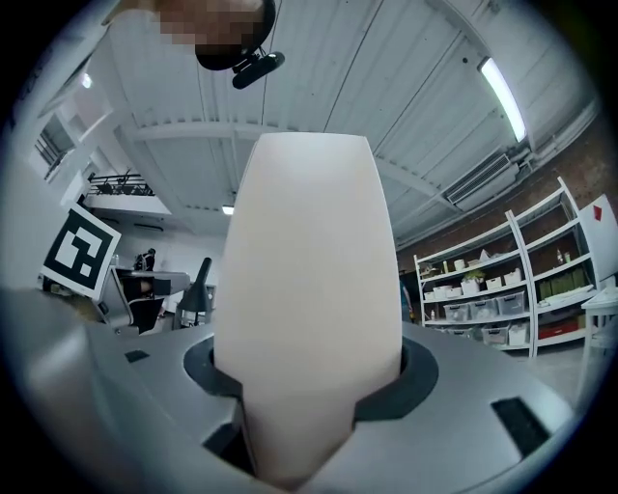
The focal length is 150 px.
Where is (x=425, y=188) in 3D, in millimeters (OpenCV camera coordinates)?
(1925, -909, 1962)

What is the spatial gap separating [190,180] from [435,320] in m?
5.259

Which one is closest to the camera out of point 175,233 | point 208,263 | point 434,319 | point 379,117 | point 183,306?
point 183,306

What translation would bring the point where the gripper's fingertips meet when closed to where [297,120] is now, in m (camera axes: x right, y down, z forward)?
(-0.121, -1.445, 1.249)

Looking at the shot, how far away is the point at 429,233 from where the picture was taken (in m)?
3.083

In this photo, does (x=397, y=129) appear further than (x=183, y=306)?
Yes

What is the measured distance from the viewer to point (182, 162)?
1707 mm

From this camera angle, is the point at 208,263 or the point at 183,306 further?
the point at 208,263

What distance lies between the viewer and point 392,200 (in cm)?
255.7

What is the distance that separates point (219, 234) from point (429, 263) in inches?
219.95

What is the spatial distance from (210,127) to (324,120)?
1299 mm

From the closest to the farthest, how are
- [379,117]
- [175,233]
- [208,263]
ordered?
[208,263], [379,117], [175,233]

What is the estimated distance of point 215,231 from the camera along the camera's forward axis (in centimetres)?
384.6

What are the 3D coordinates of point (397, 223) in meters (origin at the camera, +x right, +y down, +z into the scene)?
(1.991, -0.452, 2.994)

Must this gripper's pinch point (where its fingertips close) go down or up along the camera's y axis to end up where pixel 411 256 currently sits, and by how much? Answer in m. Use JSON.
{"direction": "down", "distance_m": 0.307}

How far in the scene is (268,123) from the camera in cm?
138.7

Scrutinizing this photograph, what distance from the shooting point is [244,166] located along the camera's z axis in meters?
1.939

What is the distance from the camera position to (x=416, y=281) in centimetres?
293.0

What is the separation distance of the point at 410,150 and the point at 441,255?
6.758 ft

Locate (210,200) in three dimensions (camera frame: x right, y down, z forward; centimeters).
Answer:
(-202.6, -89.1, 261.8)

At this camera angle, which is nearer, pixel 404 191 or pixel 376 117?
pixel 376 117

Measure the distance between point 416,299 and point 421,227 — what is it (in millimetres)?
1877

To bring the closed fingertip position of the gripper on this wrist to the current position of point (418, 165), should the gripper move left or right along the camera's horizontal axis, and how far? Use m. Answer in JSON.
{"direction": "right", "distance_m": 1.656}

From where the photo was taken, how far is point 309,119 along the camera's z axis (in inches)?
52.94

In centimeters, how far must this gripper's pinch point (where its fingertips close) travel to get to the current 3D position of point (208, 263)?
73.2

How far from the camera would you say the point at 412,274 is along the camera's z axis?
3.057 m

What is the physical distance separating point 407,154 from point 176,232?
18.582ft
